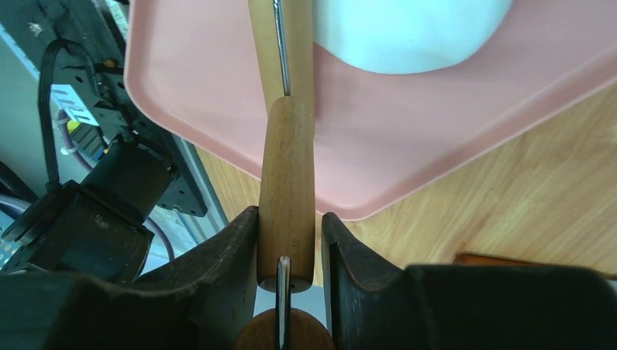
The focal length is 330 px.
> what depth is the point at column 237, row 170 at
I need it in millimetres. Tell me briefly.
I'd say 315 millimeters.
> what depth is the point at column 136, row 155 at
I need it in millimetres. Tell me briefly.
I'd say 294 millimeters.
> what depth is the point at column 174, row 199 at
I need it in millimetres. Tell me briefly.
I'd say 382 millimeters.
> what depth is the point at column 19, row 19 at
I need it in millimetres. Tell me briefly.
I'd say 237 millimeters.
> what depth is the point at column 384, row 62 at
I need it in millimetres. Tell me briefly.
I'd say 177 millimeters.
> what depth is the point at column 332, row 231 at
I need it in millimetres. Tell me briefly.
I'd say 116 millimeters.
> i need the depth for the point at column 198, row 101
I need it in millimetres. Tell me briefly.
I'd say 255 millimeters.
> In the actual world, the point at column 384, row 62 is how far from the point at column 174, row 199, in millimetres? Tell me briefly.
Somewhere around 296 millimeters.
